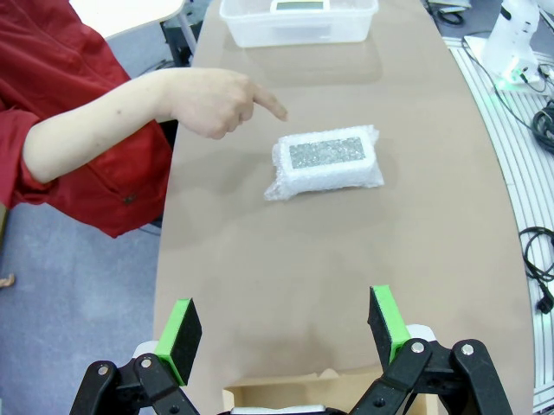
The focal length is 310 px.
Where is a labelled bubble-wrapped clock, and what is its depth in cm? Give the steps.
Location: (328, 161)
Opposite edges: (276, 168), (376, 156)
Size in the image = √((376 - 276)² + (168 - 156)²) = 101 px
Physical size ≈ 14.9 cm
Depth = focal length · physical size / size in the image = 310 · 14.9 / 101 = 45.7 cm
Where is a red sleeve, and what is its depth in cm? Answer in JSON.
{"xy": [19, 154], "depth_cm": 32.3}
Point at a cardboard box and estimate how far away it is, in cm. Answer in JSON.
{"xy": [286, 380], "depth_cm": 36.6}
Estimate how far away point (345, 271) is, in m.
0.440
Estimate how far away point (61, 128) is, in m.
0.329
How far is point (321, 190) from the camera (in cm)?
49.0
